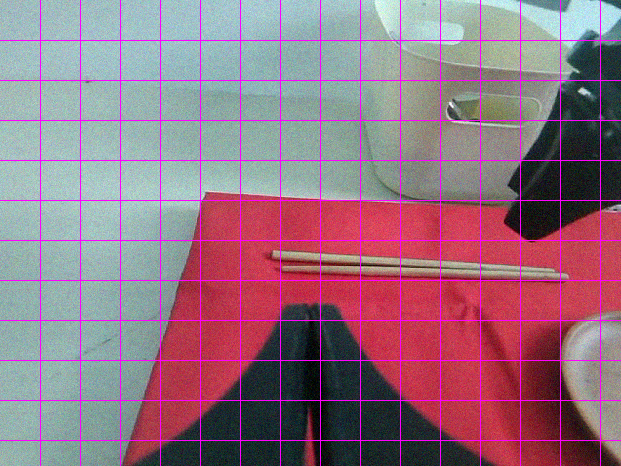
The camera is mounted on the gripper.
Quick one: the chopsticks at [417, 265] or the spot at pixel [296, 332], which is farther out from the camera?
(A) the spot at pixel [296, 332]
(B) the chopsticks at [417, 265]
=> B
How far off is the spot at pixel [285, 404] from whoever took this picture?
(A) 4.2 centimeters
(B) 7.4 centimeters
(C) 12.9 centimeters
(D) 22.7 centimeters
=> B
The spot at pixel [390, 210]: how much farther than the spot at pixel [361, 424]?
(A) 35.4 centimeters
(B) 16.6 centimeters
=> A
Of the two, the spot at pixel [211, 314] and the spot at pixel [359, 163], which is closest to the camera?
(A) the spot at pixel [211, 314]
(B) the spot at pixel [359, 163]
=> A
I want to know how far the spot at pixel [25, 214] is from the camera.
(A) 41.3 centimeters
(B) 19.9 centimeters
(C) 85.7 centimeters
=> A
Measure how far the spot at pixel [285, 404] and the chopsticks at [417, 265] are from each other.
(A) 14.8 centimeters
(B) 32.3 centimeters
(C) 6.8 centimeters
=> B
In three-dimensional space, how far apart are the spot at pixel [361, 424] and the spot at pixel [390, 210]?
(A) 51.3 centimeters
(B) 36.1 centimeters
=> B
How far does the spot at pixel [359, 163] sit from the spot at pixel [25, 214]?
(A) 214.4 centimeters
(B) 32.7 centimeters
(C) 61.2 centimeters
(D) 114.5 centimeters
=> B
